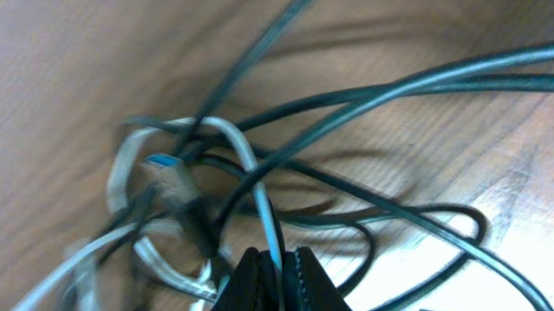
Looking through the camera, the point at column 452, row 171 is about seventeen centimetres away.
The estimated depth of the point at column 330, row 77 from the camera is eighteen centimetres.
The distance between the lens and the point at column 258, row 12 is nineteen centimetres.
From the lens, the point at column 498, row 86 is about sixteen centimetres away.
The camera sees the point at column 108, row 141 at a depth of twenty centimetres.
The point at column 80, row 194 sits twenty centimetres from the camera.
The estimated distance from the point at column 452, row 171 to the point at column 258, row 12 is fifteen centimetres.
